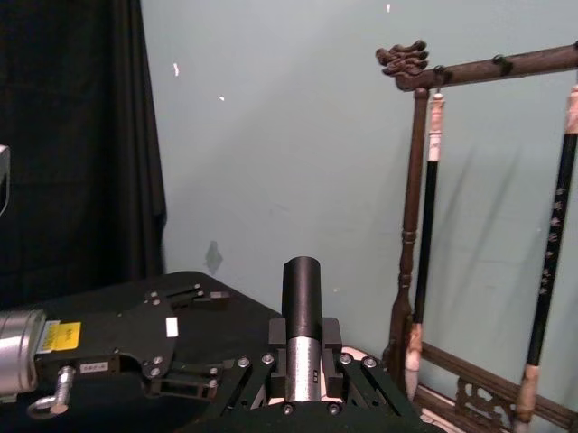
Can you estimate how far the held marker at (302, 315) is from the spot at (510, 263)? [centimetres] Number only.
29.9
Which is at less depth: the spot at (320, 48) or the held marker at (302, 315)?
held marker at (302, 315)
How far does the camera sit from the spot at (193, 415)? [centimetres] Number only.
35.7
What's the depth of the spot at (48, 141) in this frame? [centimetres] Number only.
70.1
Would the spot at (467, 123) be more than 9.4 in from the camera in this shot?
Yes.
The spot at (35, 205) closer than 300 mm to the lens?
No.
